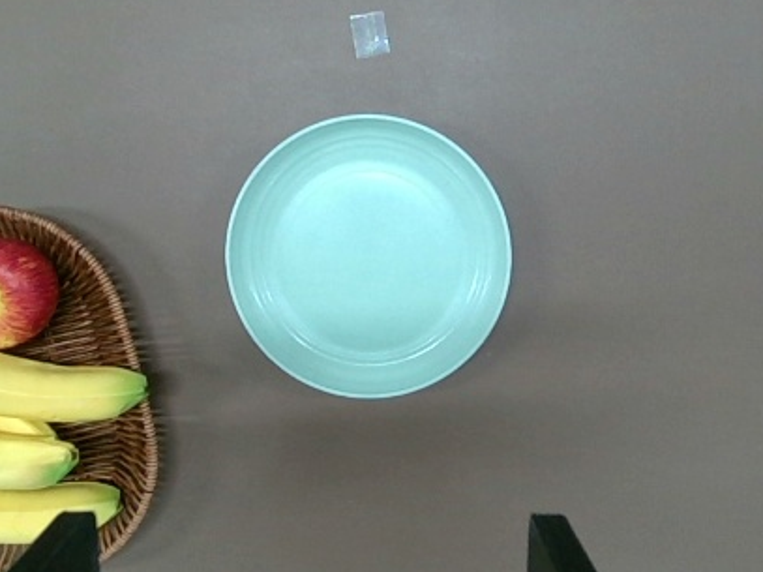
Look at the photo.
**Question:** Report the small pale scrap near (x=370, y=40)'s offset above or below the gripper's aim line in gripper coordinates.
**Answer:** up: 18.0 cm

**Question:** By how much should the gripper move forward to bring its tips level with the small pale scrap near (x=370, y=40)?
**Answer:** approximately 35.8 cm

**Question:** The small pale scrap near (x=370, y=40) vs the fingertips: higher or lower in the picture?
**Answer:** higher

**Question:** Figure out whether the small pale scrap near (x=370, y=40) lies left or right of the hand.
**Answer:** right

